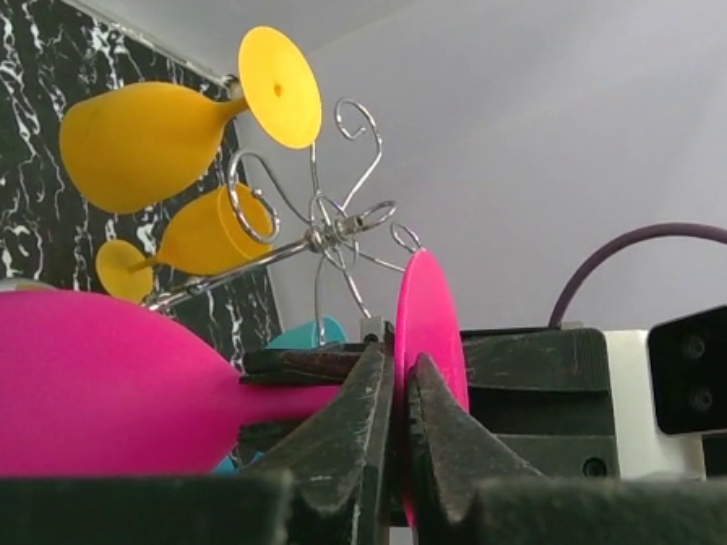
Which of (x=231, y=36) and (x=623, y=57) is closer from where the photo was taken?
(x=623, y=57)

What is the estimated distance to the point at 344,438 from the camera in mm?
88

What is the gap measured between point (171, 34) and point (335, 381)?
874mm

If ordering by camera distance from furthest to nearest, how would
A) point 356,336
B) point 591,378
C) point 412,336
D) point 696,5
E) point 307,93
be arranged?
point 356,336 > point 696,5 > point 307,93 > point 591,378 > point 412,336

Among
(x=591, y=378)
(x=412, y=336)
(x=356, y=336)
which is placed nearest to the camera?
(x=412, y=336)

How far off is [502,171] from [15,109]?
1.876 feet

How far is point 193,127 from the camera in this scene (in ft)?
1.369

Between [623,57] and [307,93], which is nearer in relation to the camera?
[307,93]

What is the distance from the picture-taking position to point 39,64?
0.695 meters

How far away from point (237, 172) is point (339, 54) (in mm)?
249

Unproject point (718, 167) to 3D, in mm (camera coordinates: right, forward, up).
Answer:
(419, 721, 124)

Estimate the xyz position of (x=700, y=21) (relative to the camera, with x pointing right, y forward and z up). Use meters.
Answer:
(0.414, 0.750, 0.309)

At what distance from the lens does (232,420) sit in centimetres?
16.8

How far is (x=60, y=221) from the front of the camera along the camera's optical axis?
65.1cm

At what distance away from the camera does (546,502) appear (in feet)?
0.106

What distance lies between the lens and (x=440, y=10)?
3.064 ft

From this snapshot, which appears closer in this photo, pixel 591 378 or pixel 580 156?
pixel 591 378

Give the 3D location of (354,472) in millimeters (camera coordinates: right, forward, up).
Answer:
(-1, 74, -23)

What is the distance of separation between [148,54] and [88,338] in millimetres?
798

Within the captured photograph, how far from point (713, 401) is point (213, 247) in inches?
19.38

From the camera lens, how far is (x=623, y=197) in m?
0.772

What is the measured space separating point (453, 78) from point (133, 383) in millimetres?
826

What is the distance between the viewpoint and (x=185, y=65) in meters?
0.959
